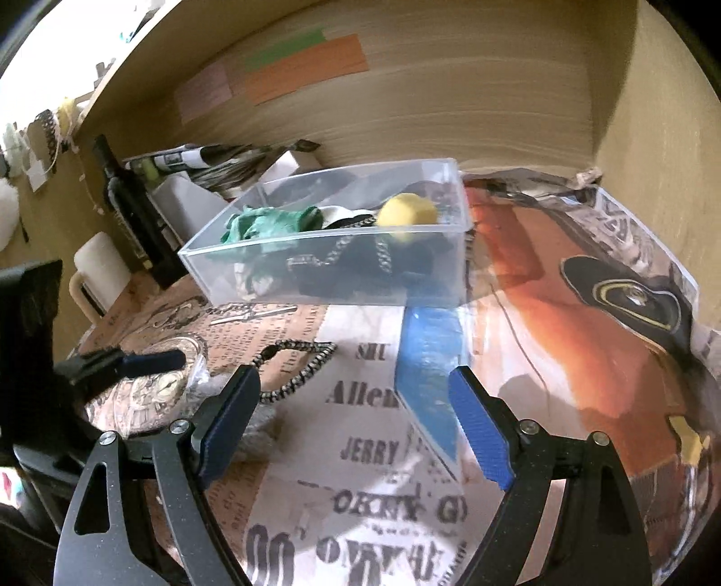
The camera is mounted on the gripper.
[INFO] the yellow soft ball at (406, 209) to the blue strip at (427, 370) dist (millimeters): 110
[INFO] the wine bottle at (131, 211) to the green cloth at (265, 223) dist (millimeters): 267
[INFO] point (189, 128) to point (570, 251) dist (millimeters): 648
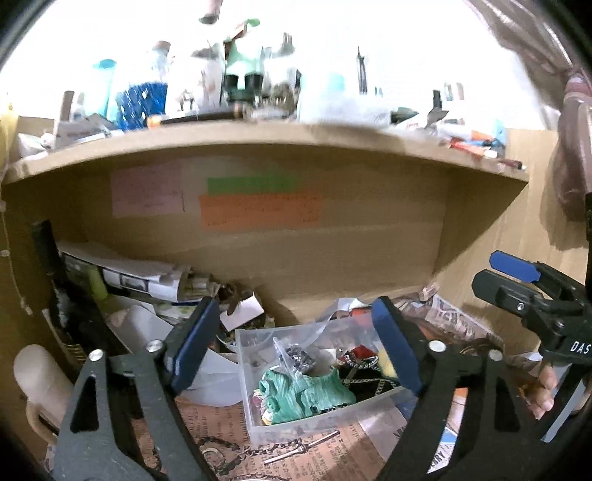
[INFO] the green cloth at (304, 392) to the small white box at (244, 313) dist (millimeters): 169
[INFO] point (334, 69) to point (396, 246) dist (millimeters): 369
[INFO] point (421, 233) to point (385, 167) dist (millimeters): 181
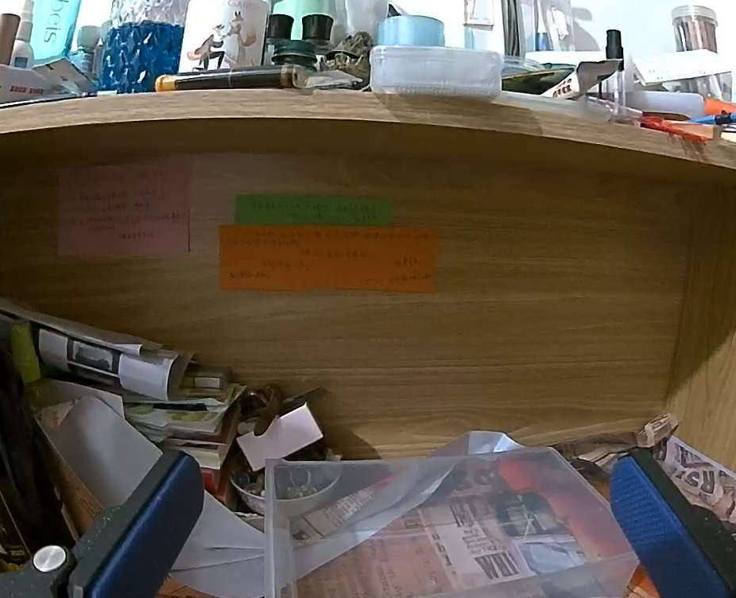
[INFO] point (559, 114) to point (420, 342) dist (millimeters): 291
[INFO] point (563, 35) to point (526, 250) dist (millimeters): 224
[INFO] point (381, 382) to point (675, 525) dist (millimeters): 422
